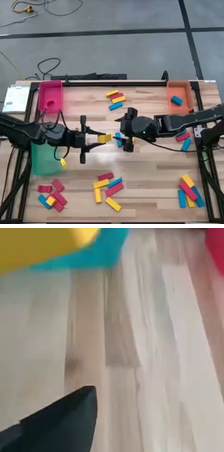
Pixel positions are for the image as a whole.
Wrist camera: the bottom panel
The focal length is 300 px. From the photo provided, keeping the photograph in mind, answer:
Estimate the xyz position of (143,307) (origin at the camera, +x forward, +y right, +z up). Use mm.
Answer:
(395, 43, 43)

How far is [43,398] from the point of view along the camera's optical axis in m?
0.308

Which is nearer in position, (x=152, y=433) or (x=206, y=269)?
(x=152, y=433)

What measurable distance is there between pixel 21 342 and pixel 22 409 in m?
0.079

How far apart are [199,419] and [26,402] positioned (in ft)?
0.582

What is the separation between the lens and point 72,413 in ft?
0.283

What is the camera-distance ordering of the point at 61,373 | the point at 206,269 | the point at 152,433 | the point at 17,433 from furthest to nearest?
the point at 206,269
the point at 61,373
the point at 152,433
the point at 17,433

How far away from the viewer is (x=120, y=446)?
284 millimetres

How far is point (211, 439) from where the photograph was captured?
29.5 centimetres

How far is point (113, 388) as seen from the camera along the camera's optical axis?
1.053ft

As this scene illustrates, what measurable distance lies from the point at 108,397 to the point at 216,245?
1.006ft

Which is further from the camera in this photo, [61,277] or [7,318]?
[61,277]

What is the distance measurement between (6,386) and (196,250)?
357 mm

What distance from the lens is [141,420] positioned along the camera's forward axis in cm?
30.2

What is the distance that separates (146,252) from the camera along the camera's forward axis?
46.4cm

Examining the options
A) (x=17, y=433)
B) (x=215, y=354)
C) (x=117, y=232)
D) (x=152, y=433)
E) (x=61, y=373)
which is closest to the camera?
(x=17, y=433)

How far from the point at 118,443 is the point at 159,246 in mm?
323

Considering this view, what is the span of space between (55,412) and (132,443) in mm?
222

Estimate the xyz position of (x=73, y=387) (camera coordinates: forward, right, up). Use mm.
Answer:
(317, -38, -49)

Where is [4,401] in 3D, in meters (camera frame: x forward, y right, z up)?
(0.302, -0.101, -0.060)

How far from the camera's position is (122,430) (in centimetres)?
29.4

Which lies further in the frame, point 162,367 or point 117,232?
point 117,232

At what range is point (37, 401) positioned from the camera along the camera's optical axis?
30.4 cm
